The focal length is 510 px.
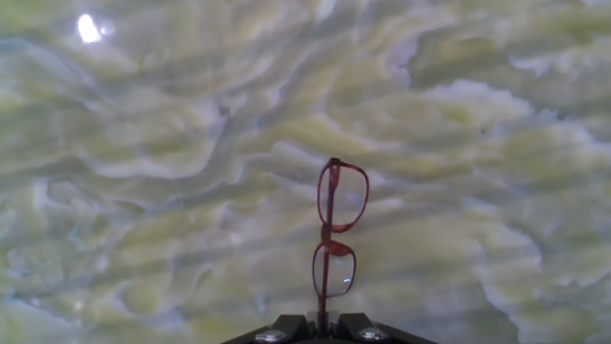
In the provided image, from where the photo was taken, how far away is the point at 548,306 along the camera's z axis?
315mm

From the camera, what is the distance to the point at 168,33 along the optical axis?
291mm

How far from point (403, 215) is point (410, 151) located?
4.1 centimetres

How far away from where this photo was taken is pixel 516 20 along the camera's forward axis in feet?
0.850

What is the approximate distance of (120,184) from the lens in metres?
0.331

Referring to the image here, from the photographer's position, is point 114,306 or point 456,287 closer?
point 456,287

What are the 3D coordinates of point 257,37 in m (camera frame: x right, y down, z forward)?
(-0.026, -0.073, 0.284)

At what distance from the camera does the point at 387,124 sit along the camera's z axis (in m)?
0.289

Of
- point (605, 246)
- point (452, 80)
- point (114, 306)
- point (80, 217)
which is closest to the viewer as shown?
point (452, 80)

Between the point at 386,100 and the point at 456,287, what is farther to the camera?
the point at 456,287

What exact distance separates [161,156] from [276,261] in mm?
98

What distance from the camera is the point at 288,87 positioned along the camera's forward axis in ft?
0.955

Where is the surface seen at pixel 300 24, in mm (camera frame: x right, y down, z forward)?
(-2, -79, 278)

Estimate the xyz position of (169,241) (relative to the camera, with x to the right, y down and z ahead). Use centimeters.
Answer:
(-8.8, 4.6, 34.2)

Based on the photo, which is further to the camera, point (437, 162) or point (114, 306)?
point (114, 306)

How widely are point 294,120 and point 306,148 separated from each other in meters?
0.018

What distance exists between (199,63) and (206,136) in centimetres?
4.3

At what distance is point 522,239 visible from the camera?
30.2 cm

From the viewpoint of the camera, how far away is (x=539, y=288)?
0.312 meters

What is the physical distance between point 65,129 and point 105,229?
68 mm

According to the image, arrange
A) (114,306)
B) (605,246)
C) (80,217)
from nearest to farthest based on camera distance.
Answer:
1. (605,246)
2. (80,217)
3. (114,306)

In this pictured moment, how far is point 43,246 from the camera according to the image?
1.176 ft

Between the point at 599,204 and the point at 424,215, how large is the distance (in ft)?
0.321
